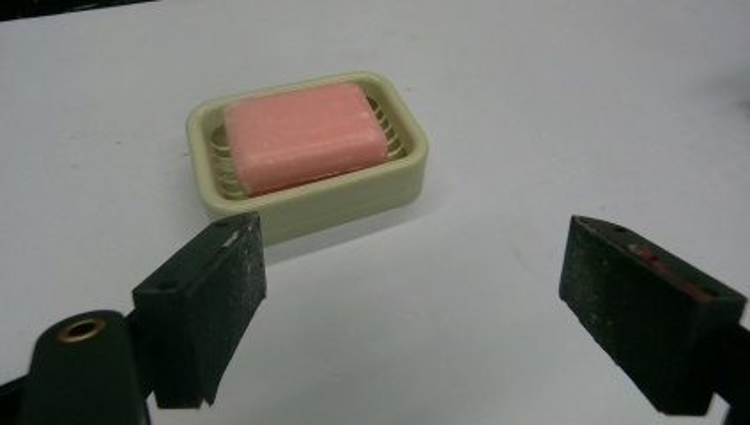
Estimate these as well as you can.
Prompt: How long is the pink soap bar at pixel (305,137) at its longest point? [inches]
Response: 2.9 inches

Prompt: From where this photo was taken, how far away is the pink soap bar at pixel (305,137)? [inches]
Response: 7.4 inches

Prompt: Give the depth of the soap dish at pixel (301,209) relative to the camera. [inches]
Response: 7.6 inches

